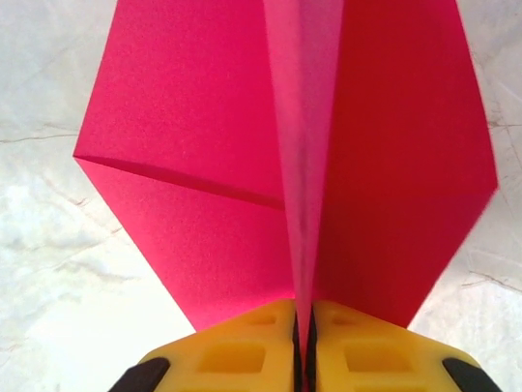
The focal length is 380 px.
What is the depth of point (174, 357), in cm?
6.4
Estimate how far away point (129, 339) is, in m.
0.138
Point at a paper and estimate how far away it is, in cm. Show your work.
Position in the image: (285, 142)
Edges: (78, 142), (489, 142)
Size in pixels = 489 - 78 = 411 px
Physical size: about 9.9 cm
Distance = focal length * physical size / size in pixels = 380 * 9.9 / 411 = 9.2 cm
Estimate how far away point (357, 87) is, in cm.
8.9
